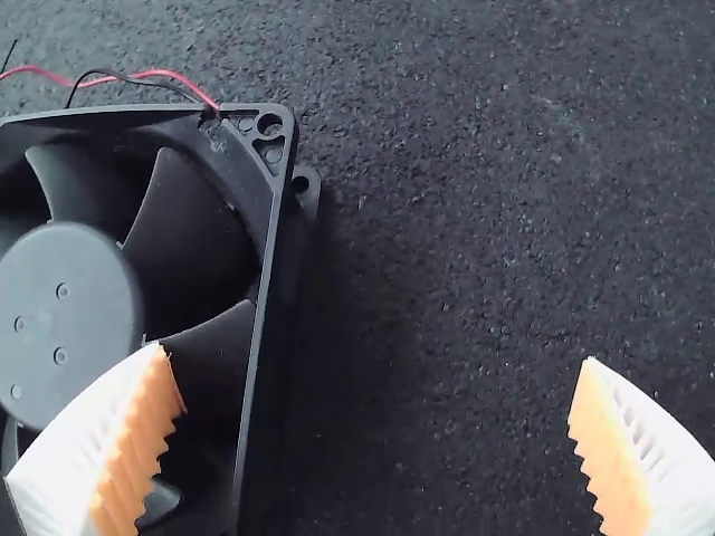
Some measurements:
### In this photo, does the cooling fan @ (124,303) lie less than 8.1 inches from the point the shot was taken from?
yes

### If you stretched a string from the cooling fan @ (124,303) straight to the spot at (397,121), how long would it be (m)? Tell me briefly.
From the cooling fan @ (124,303) to the spot at (397,121) it is 0.078 meters.

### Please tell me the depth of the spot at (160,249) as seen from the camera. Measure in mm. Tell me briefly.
The spot at (160,249) is at a depth of 110 millimeters.

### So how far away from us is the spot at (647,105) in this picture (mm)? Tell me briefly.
Along the camera's viewing axis, the spot at (647,105) is 141 millimeters out.

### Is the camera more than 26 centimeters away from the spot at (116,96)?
no

